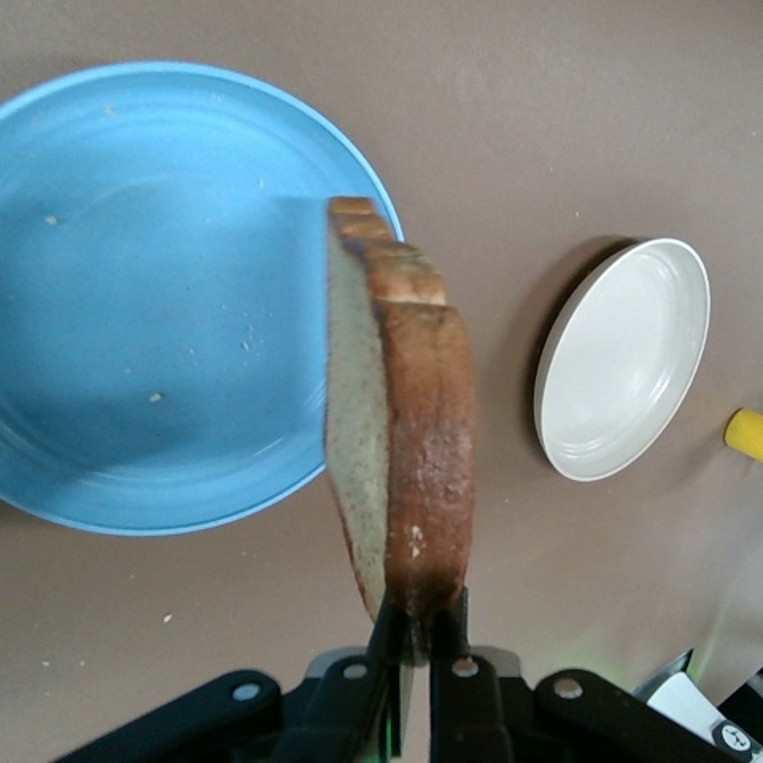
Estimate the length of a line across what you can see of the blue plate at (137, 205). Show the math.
True size ~ 19.8 cm
Edges: (174, 64), (174, 531)
Apparent size = 531 - 64 = 467 px
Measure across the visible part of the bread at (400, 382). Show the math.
True size ~ 8.4 cm
Edges: (400, 244), (400, 608)
Apparent size = 608 - 244 = 364 px
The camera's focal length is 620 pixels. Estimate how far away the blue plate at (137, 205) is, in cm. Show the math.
Distance = focal length * true size / apparent size = 620 * 19.8 / 467 = 26.3 cm
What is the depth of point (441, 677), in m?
0.114
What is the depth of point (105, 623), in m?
0.308
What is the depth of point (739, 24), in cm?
44.3
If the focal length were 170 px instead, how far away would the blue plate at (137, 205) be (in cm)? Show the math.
Distance = focal length * true size / apparent size = 170 * 19.8 / 467 = 7.2 cm
